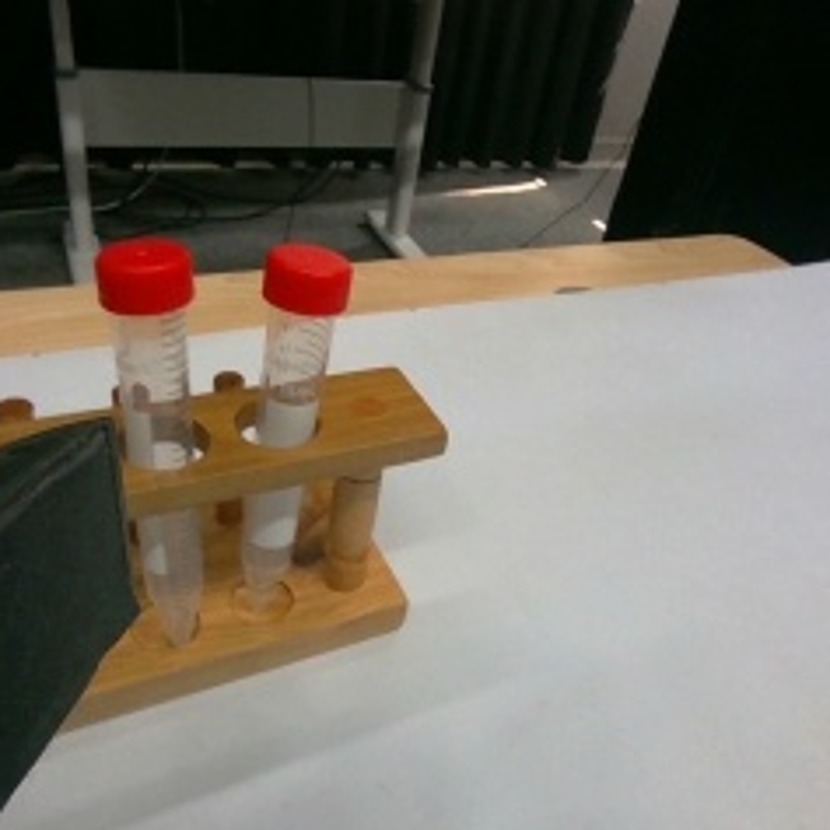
Hey, quick question: would the red cap at <141, 267> be too wide for the gripper if the fingers open to 0.03 m? Answer yes or no. -> no
If the red cap at <141, 267> is the reference, is the wooden tube rack at <344, 604> closer to the camera or farther away? -> farther
Compared to the red cap at <141, 267>, is the wooden tube rack at <344, 604> down or up on screen? -> down
From the viewpoint of the camera, is the red cap at <141, 267> to the right or left of the wooden tube rack at <344, 604>? -> left
